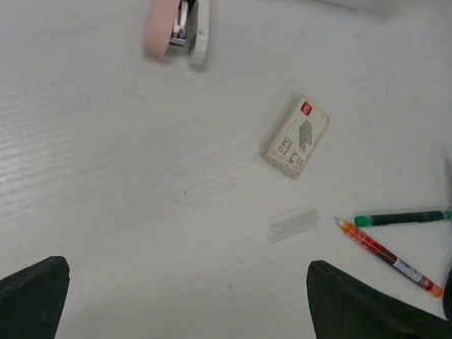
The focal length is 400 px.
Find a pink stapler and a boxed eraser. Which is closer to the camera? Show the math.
Pink stapler: pixel (178, 18), depth ≈ 26.2 cm
Boxed eraser: pixel (297, 135), depth ≈ 29.0 cm
Depths: 26.2 < 29.0
Closer: pink stapler
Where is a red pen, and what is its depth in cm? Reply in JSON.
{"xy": [387, 255], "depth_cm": 32.1}
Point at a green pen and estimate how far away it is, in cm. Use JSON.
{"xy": [407, 217], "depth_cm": 32.9}
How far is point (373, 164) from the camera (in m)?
0.328
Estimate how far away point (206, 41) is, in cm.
26.3
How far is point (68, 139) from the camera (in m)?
0.257
